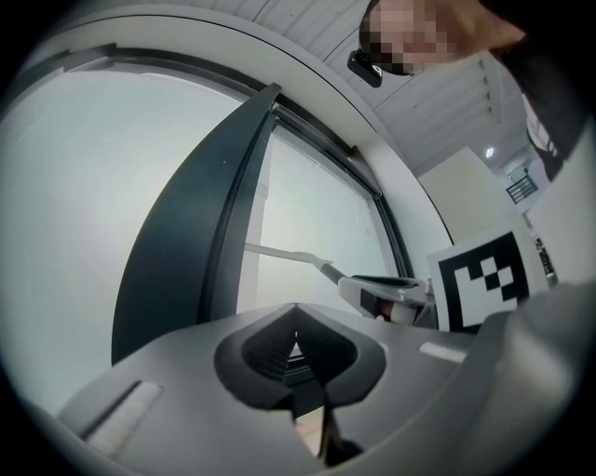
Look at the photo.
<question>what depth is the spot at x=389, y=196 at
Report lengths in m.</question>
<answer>0.845 m</answer>
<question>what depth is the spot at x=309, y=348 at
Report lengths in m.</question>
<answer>0.086 m</answer>
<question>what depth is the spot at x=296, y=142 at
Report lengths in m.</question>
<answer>0.556 m</answer>
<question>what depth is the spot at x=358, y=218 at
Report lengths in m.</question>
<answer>0.681 m</answer>
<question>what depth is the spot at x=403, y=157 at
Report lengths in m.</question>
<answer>1.401 m</answer>
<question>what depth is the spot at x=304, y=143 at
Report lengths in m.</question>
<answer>0.550 m</answer>
